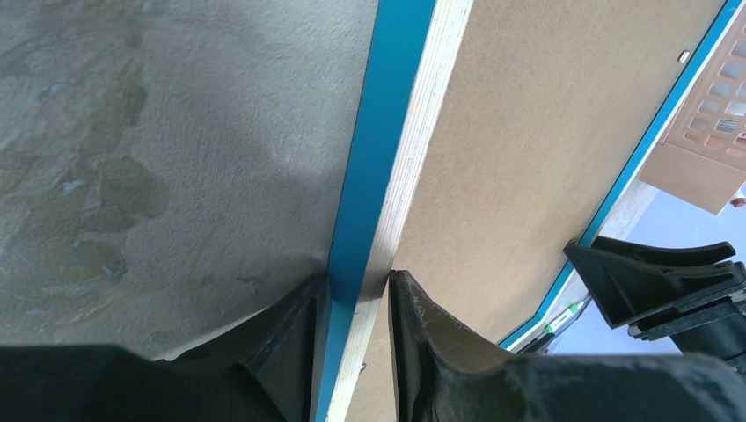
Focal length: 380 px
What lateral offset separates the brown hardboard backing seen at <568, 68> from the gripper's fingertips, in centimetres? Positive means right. 10
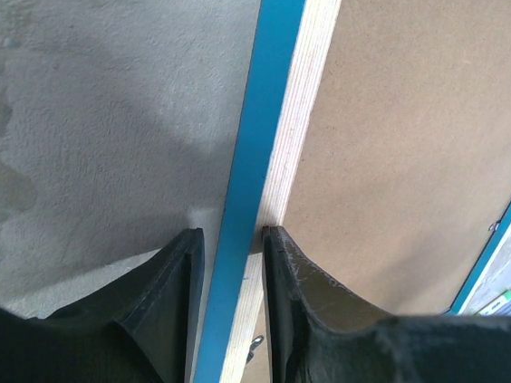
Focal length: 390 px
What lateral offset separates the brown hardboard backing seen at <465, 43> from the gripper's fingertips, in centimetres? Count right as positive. 11
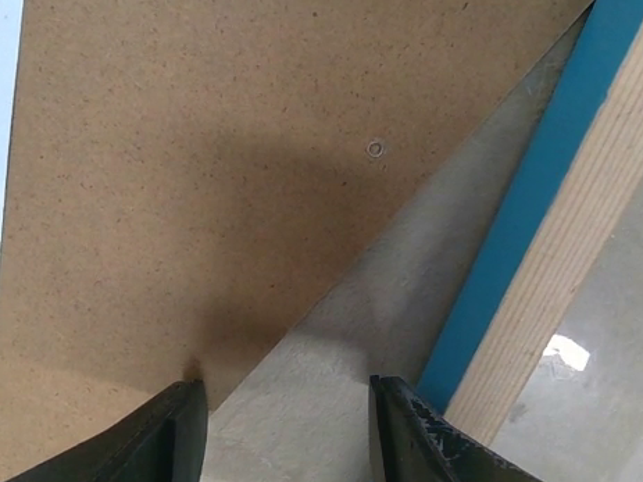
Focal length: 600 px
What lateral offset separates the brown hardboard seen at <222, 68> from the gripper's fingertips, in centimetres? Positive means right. -1
